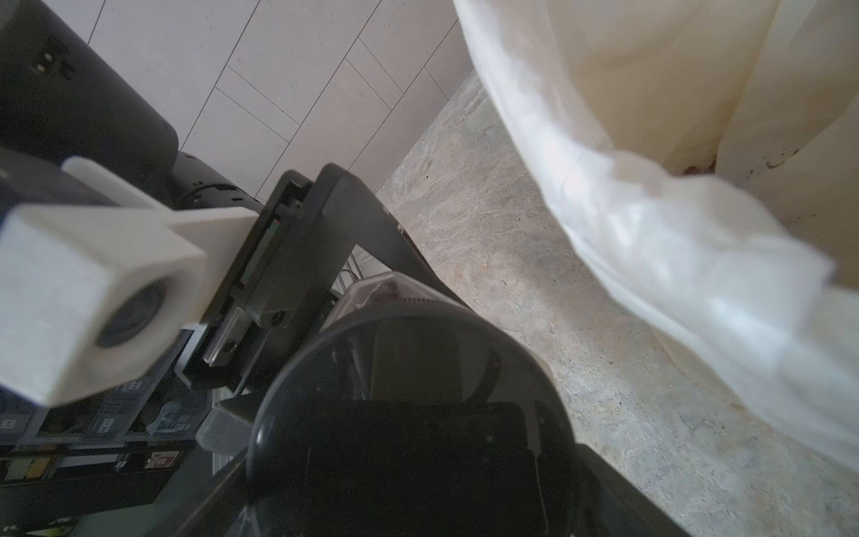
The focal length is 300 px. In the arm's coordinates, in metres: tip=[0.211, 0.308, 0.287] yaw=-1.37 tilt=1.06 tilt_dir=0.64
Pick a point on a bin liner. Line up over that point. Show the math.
Bin liner: pixel (674, 279)
Spot straight below the gripper: (589, 447)
Gap right in the image ≈ 0.070 m
Gap up in the image ≈ 0.025 m
Image right, in the arm's axes = (cos(yaw), sin(yaw)) = (cos(-1.37), sin(-1.37)) = (0.199, -0.980)
Image up, in the arm's axes = (-sin(yaw), cos(yaw)) = (0.980, 0.199)
Move = gap right × image right + gap up × image up = 0.070 × (0.199, -0.980) + 0.025 × (0.980, 0.199) = (0.038, -0.064) m
Target = tip + move = (0.211, 0.308) + (0.038, -0.064) = (0.249, 0.244) m
Distance to move = √(0.038² + (-0.064)²) = 0.074 m
Lined up already (within 0.02 m)? 0.074 ≥ 0.02, so no
